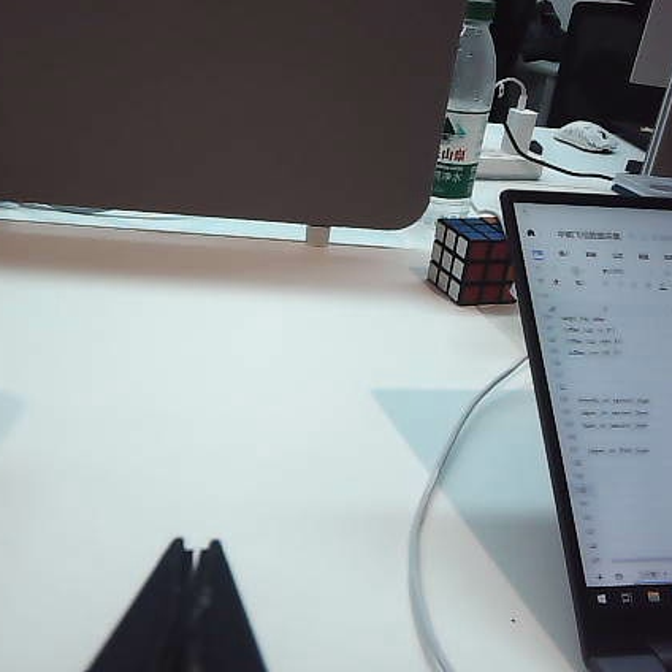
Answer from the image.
How far are the gripper fingertips from the open laptop located at (x=653, y=419), in cm? -> 27.5 centimetres
